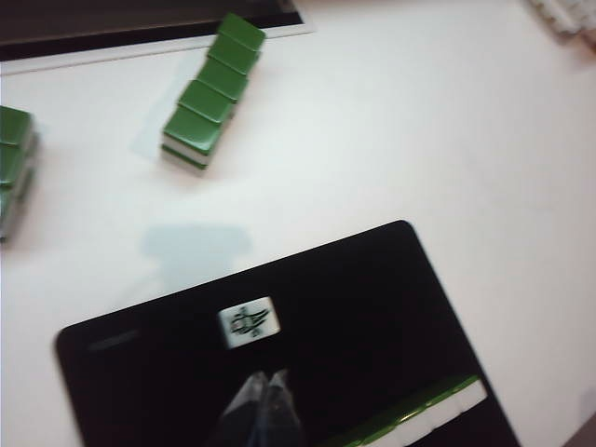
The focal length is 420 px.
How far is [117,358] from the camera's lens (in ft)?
1.093

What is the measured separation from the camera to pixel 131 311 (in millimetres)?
348

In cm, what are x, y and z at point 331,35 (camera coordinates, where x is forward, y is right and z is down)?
(54.8, 3.2, -24.4)

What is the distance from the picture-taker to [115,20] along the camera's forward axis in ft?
1.449

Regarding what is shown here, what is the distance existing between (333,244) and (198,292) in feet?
0.476

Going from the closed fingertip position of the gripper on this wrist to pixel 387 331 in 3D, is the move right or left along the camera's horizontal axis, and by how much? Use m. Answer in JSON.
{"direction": "right", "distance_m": 0.091}

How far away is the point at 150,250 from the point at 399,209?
0.274 metres

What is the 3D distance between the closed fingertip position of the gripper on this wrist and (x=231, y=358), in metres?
0.284

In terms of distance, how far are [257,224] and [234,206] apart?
29 millimetres

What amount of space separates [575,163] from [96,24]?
660 mm

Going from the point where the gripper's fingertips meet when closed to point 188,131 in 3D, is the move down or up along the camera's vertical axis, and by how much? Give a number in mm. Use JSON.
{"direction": "up", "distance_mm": 121}

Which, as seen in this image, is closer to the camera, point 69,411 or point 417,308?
point 69,411

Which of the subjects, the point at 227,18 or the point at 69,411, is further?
the point at 227,18

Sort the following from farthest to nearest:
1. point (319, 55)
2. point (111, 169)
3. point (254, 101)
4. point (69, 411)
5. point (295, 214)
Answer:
point (319, 55), point (254, 101), point (295, 214), point (111, 169), point (69, 411)

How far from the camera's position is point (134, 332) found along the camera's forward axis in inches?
13.52

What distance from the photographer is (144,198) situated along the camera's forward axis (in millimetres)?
387

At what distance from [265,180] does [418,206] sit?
0.186 m

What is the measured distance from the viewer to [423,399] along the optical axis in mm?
379

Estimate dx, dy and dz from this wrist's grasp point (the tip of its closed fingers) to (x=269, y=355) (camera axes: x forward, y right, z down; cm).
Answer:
(28.0, -2.3, 7.8)

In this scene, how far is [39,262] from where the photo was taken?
0.340m

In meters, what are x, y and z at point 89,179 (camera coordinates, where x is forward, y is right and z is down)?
(0.376, -0.191, -0.040)

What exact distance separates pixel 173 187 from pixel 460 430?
0.363 metres

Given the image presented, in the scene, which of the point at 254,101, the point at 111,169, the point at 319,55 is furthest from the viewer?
the point at 319,55

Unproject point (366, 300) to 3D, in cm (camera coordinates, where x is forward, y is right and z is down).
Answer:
(42.8, 6.1, 7.7)

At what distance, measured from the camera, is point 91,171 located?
37.9 cm

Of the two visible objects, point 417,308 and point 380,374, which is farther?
point 417,308

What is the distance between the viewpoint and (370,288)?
435mm
